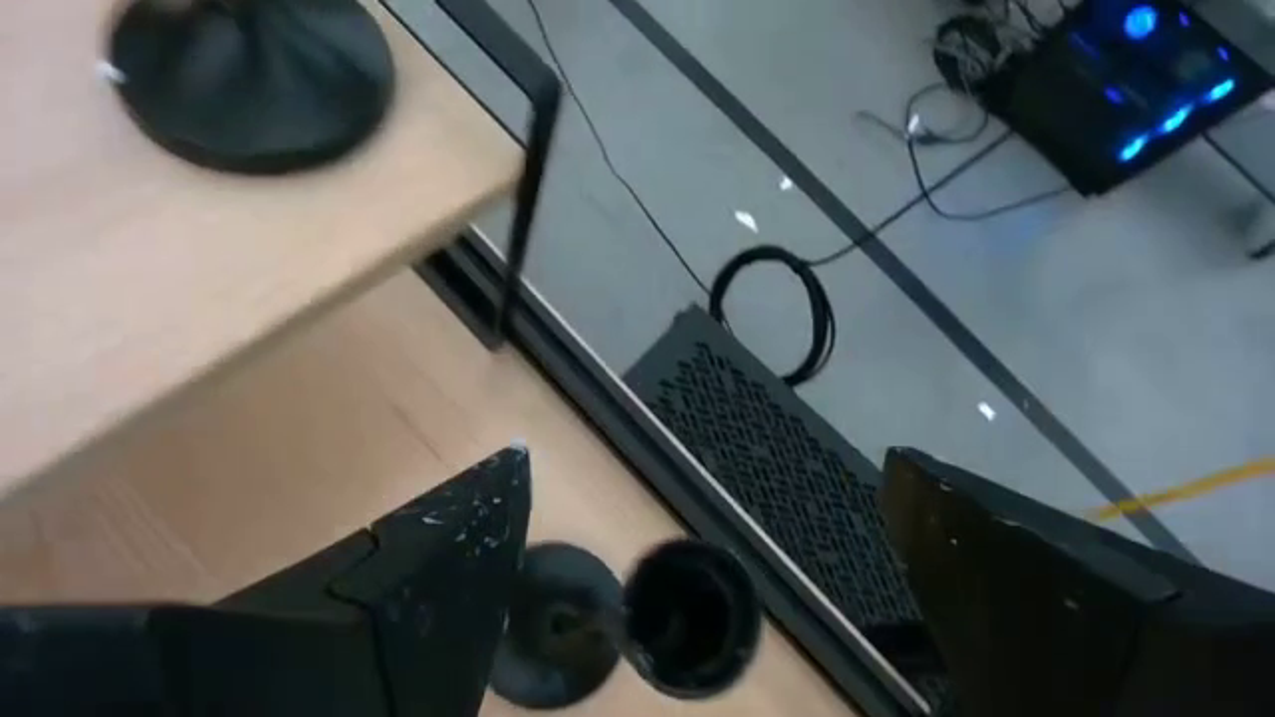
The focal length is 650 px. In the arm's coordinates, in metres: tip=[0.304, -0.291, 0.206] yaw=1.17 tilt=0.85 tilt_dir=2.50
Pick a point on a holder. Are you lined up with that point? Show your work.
Holder: pixel (596, 618)
Where the gripper would land if lowered straight down: (550, 599)
Gap right in the picture ≈ 0.019 m
Gap up in the picture ≈ -0.007 m
Picture right, in the arm's axes = (cos(yaw), sin(yaw)) = (cos(1.17), sin(1.17)) = (0.390, 0.921)
Picture up, in the arm's axes = (-sin(yaw), cos(yaw)) = (-0.921, 0.390)
Move = gap right · picture right + gap up · picture up = 0.019 · (0.390, 0.921) + (-0.007) · (-0.921, 0.390) = (0.014, 0.015) m
New position = tip + move = (0.304, -0.291) + (0.014, 0.015) = (0.318, -0.276) m
Distance to move = √(0.014² + 0.015²) = 0.021 m
Lined up (within 0.02 m)? 0.021 ≥ 0.02, so no
